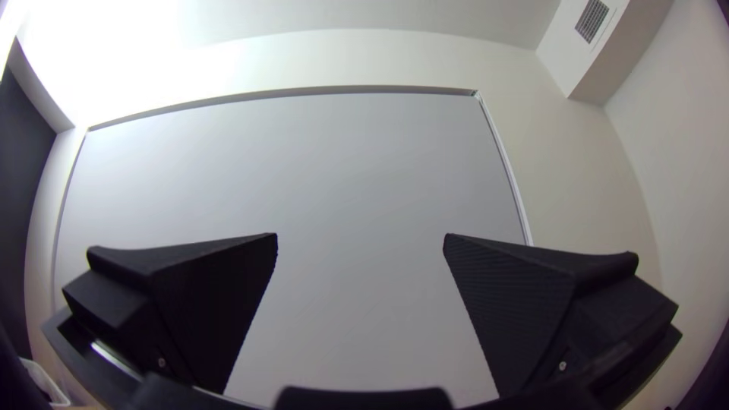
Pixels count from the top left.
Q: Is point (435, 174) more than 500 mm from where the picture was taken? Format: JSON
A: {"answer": true}
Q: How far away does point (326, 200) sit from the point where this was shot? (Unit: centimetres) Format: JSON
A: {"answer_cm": 68.6}
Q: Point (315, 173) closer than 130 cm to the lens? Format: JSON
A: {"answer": true}
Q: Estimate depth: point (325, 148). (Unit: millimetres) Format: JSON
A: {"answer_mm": 756}
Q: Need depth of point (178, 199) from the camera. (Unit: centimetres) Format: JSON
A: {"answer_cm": 65.1}
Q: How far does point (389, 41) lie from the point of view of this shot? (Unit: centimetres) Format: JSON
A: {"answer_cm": 102.0}
